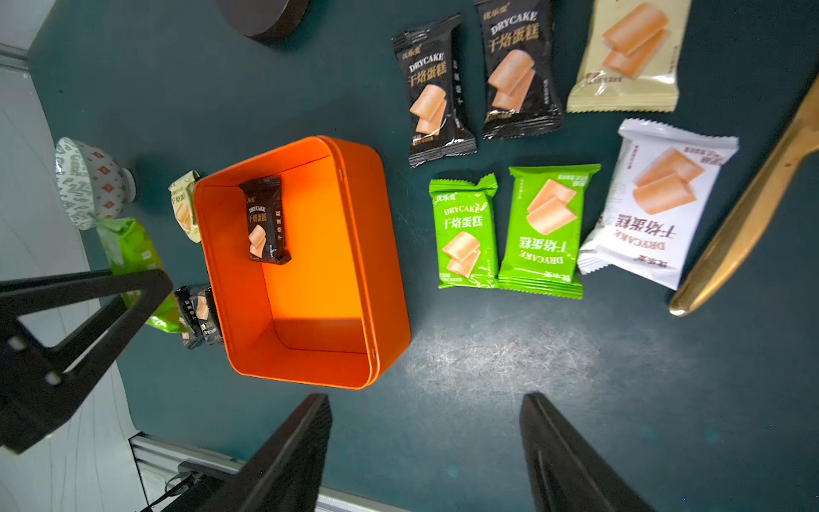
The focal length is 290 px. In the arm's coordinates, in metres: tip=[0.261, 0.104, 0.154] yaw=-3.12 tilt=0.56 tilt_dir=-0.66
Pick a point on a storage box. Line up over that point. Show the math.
Storage box: at (319, 266)
Spot straight below the gripper: (503, 300)
Error right in the image ≈ -0.188 m
Error up in the image ≈ 0.011 m
Image right, in the arm's axes = (cos(yaw), sin(yaw)) = (cos(-3.12), sin(-3.12)) = (-1.000, -0.022)
Image up, in the arm's axes = (-sin(yaw), cos(yaw)) = (0.022, -1.000)
Move = error right · image right + error up · image up = -0.188 · (-1.000, -0.022) + 0.011 · (0.022, -1.000) = (0.188, -0.007) m
Target = tip + move = (0.261, 0.104) + (0.188, -0.007) = (0.449, 0.097) m
Distance to move = √(0.188² + (-0.007)²) = 0.188 m
Lined up before the move (within 0.02 m)? 0.188 ≥ 0.02, so no
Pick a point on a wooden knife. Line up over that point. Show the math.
Wooden knife: at (745, 212)
Spot straight below the gripper: (503, 300)
Error right in the image ≈ 0.126 m
Error up in the image ≈ 0.064 m
Image right, in the arm's axes = (cos(yaw), sin(yaw)) = (cos(-3.12), sin(-3.12)) = (-1.000, -0.022)
Image up, in the arm's axes = (-sin(yaw), cos(yaw)) = (0.022, -1.000)
Move = error right · image right + error up · image up = 0.126 · (-1.000, -0.022) + 0.064 · (0.022, -1.000) = (-0.125, -0.067) m
Target = tip + move = (0.261, 0.104) + (-0.125, -0.067) = (0.136, 0.037) m
Distance to move = √((-0.125)² + (-0.067)²) = 0.142 m
Lined up before the move (within 0.02 m)? 0.142 ≥ 0.02, so no
